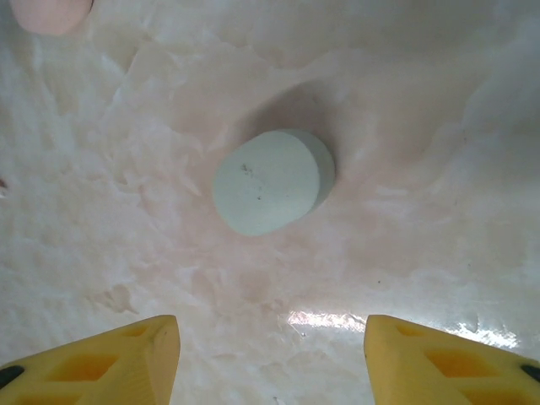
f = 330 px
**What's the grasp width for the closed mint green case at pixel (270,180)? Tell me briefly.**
roughly 3.9 cm

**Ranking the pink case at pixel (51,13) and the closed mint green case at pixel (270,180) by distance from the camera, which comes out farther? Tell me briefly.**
The pink case is the farther one.

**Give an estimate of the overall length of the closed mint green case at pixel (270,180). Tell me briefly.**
It measures roughly 6.0 cm.

